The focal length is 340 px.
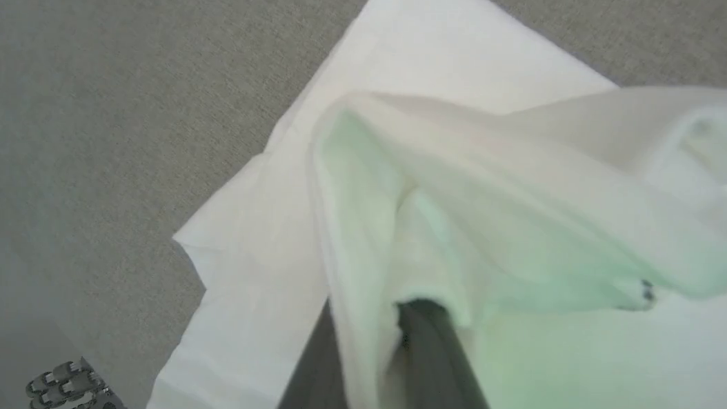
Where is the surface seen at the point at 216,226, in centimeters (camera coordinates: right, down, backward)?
(-6.5, 1.0, -15.3)

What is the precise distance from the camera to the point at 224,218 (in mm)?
152

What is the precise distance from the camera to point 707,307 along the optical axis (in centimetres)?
11.3

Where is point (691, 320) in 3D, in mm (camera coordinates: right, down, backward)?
(117, 41, -114)

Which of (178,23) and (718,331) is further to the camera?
(178,23)

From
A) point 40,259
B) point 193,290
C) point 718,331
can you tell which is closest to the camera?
point 718,331

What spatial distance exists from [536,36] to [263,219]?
129mm

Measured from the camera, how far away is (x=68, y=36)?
197 millimetres

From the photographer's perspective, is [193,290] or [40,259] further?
[40,259]

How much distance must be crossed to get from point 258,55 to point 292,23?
0.068ft

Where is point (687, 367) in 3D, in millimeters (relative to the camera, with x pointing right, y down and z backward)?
(117, 59, -115)

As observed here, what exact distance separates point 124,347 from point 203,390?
1.94 inches

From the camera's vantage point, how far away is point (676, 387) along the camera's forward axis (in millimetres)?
115

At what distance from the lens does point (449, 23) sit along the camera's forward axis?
0.439 feet

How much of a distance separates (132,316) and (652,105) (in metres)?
0.236

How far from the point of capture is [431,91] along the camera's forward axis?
5.24 inches

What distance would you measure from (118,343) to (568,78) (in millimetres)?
236

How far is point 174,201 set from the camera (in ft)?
0.531

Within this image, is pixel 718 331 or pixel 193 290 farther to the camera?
pixel 193 290

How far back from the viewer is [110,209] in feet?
0.569

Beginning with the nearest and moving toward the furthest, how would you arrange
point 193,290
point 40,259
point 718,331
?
point 718,331 → point 193,290 → point 40,259

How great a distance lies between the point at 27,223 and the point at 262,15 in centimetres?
18.1

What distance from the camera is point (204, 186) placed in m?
0.158
